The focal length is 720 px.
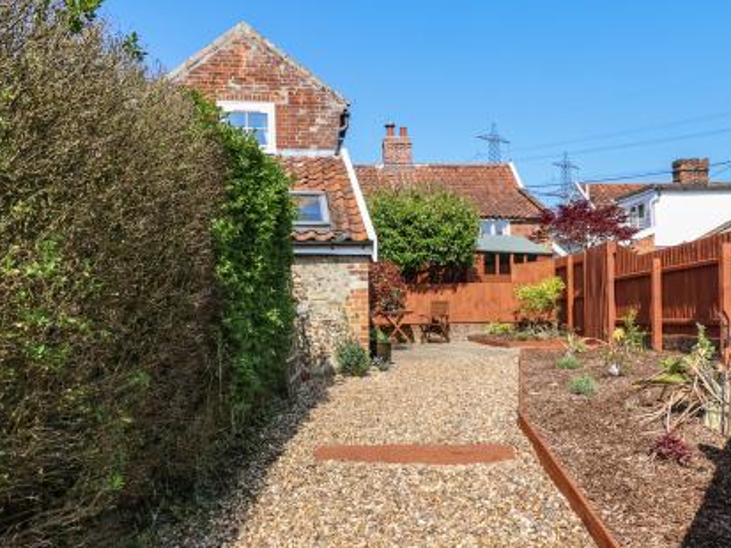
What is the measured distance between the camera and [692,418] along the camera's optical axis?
5980 millimetres

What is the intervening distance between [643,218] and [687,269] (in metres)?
24.3

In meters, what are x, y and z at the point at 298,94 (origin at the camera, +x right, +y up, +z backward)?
(-1.42, 3.81, -15.53)

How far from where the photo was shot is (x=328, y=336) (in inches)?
460

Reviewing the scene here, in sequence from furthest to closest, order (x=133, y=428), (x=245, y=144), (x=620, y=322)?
(x=620, y=322) > (x=245, y=144) > (x=133, y=428)

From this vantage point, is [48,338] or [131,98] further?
[131,98]

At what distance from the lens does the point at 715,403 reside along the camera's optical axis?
571cm

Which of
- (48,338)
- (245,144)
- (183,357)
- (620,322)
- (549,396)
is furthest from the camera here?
(620,322)

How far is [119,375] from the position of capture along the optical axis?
10.8 feet

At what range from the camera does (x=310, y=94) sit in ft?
51.0

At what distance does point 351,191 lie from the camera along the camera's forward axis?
13766mm

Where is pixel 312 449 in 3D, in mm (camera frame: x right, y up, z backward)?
(-492, -1644, -6633)

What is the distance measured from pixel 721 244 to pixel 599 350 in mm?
3672

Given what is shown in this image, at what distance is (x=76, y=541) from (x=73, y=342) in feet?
2.64

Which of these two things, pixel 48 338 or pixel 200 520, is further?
pixel 200 520

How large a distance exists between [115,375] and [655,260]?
10085 mm

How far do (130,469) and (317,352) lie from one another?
7616mm

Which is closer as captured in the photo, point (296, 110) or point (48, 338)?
point (48, 338)

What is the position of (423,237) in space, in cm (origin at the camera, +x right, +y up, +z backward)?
(198, 120, -2428)

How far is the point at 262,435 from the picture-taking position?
6980 millimetres

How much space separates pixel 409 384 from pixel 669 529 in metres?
6.13

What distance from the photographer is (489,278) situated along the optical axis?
2538 cm

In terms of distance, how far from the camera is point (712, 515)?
168 inches
